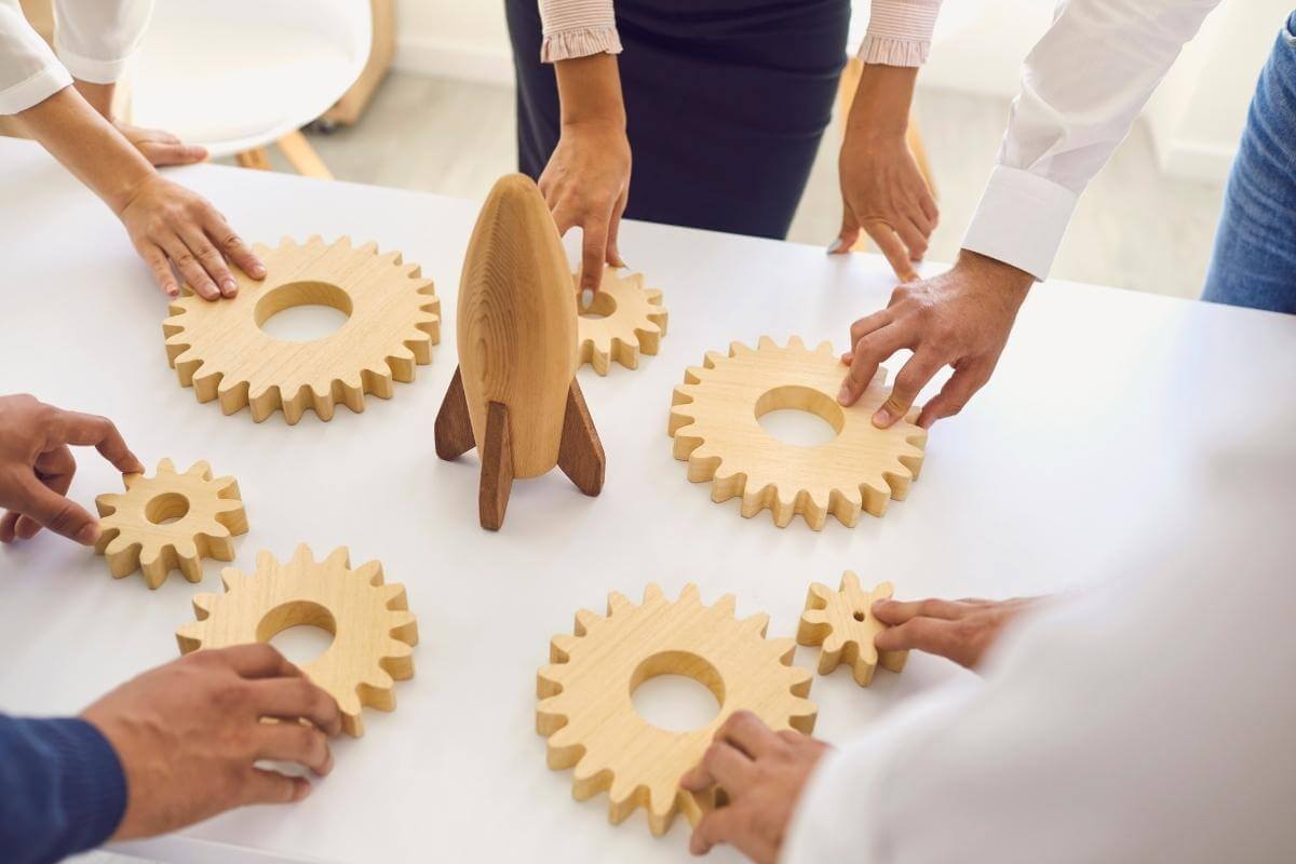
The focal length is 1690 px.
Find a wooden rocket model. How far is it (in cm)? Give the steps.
Position in the image: (518, 355)
Edges: (498, 528), (511, 176)
Span in pixels = sqrt((511 - 498)^2 + (528 - 176)^2) = 352 px
Physical span ≈ 26.0 cm
Depth = focal length * physical span / span in pixels = 1690 * 26.0 / 352 = 124.8 cm
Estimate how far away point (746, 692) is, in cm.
118.9
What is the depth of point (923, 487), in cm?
137.5
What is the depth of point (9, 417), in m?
1.257
